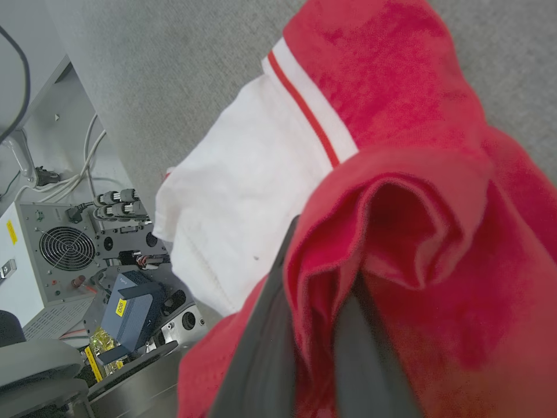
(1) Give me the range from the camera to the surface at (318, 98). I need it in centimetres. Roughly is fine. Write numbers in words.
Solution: twelve centimetres
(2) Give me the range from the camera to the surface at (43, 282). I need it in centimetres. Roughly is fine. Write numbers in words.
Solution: sixty-six centimetres
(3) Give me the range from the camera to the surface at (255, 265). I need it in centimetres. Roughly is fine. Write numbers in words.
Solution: fourteen centimetres
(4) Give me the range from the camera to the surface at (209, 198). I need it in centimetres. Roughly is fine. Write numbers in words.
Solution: fifteen centimetres
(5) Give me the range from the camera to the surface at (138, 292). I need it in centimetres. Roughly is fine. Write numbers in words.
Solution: forty-seven centimetres
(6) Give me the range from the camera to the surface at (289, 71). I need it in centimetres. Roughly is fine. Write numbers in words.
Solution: twelve centimetres
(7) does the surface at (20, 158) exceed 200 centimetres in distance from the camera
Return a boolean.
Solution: false
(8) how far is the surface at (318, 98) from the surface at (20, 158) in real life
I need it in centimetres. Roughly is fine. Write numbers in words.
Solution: one hundred eighteen centimetres
